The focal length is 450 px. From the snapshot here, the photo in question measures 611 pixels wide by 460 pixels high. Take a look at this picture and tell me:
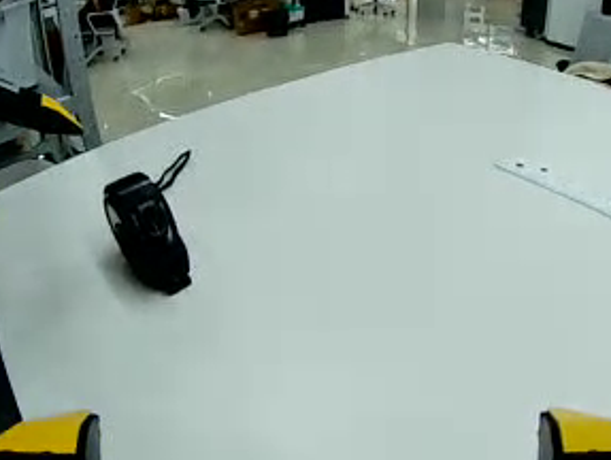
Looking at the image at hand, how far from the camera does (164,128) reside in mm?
670

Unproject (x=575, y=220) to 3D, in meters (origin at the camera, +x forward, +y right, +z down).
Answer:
(0.441, 0.303, -0.008)

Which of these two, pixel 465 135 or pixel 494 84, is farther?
pixel 494 84

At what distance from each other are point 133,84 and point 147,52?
0.978 metres

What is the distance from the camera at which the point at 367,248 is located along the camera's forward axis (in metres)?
0.421

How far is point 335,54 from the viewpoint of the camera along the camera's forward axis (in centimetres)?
373.2

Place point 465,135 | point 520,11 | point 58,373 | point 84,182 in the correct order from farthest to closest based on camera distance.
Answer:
1. point 520,11
2. point 465,135
3. point 84,182
4. point 58,373

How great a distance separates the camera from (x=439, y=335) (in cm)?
33.0

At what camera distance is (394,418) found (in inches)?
10.77

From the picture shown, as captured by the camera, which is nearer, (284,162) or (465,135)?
(284,162)

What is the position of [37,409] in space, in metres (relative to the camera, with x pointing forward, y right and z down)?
(0.272, -0.199, 0.135)

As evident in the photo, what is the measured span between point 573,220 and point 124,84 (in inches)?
144.18

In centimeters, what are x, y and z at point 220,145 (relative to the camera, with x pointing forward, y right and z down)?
(61.2, -11.9, -11.6)

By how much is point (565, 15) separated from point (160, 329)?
18.661 ft

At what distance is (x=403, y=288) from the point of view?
374 mm

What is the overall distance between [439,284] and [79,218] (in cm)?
39.5

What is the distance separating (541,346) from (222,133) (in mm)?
514

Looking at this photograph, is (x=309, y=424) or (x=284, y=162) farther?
(x=284, y=162)

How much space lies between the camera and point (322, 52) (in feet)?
12.440

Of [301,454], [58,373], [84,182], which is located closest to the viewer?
[301,454]

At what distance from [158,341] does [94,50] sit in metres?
4.274

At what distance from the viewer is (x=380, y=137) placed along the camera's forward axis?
2.032 feet

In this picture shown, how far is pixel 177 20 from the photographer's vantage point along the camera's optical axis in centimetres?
520.3
